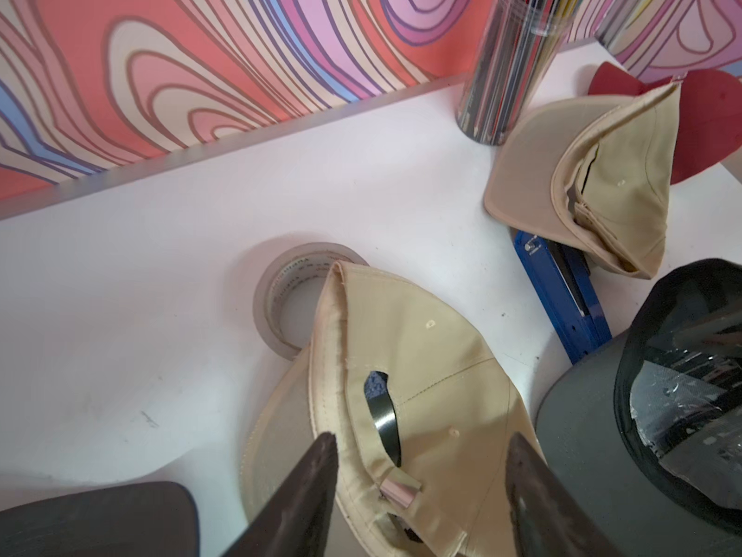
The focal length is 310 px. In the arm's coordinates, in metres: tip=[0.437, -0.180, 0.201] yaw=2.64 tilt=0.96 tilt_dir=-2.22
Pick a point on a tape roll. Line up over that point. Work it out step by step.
Tape roll: pixel (303, 263)
Going straight down, the gripper lands at: (378, 447)
Error right in the image ~ -0.071 m
Error up in the image ~ 0.132 m
Image right, in the arm's axes = (cos(yaw), sin(yaw)) = (cos(2.64), sin(2.64)) = (-0.877, 0.481)
Image up, in the arm's axes = (-sin(yaw), cos(yaw)) = (-0.481, -0.877)
Move = error right * image right + error up * image up = -0.071 * (-0.877, 0.481) + 0.132 * (-0.481, -0.877) = (-0.001, -0.150) m
Goal = tip + move = (0.437, -0.180) + (-0.001, -0.150) = (0.436, -0.330) m
Distance to move = sqrt((-0.001)**2 + (-0.150)**2) = 0.150 m
Lined up before moving (within 0.02 m)? 0.150 >= 0.02, so no
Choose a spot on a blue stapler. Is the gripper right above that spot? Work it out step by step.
Blue stapler: pixel (553, 263)
Going straight down, the gripper lands at: (378, 447)
Error right in the image ~ 0.180 m
Error up in the image ~ 0.161 m
Image right, in the arm's axes = (cos(yaw), sin(yaw)) = (cos(2.64), sin(2.64)) = (-0.877, 0.481)
Image up, in the arm's axes = (-sin(yaw), cos(yaw)) = (-0.481, -0.877)
Move = error right * image right + error up * image up = 0.180 * (-0.877, 0.481) + 0.161 * (-0.481, -0.877) = (-0.235, -0.055) m
Goal = tip + move = (0.437, -0.180) + (-0.235, -0.055) = (0.202, -0.235) m
Distance to move = sqrt((-0.235)**2 + (-0.055)**2) = 0.241 m
Lined up (within 0.02 m)? 0.241 >= 0.02, so no
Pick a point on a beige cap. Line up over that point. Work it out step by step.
Beige cap: pixel (578, 186)
Going straight down, the gripper lands at: (378, 447)
Error right in the image ~ 0.205 m
Error up in the image ~ 0.237 m
Image right, in the arm's axes = (cos(yaw), sin(yaw)) = (cos(2.64), sin(2.64)) = (-0.877, 0.481)
Image up, in the arm's axes = (-sin(yaw), cos(yaw)) = (-0.481, -0.877)
Move = error right * image right + error up * image up = 0.205 * (-0.877, 0.481) + 0.237 * (-0.481, -0.877) = (-0.294, -0.109) m
Goal = tip + move = (0.437, -0.180) + (-0.294, -0.109) = (0.143, -0.289) m
Distance to move = sqrt((-0.294)**2 + (-0.109)**2) = 0.314 m
Lined up before moving (within 0.02 m)? 0.314 >= 0.02, so no
